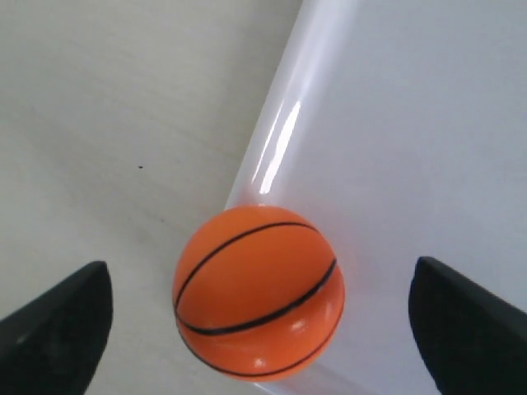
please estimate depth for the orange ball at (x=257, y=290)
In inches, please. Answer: 4.6 inches from the camera.
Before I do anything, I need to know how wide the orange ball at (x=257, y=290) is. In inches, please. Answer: 2.1 inches wide.
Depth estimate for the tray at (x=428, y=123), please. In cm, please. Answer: It's roughly 15.4 centimeters from the lens.
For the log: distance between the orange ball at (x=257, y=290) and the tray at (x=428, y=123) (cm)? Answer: It comes to 9.1 centimeters.
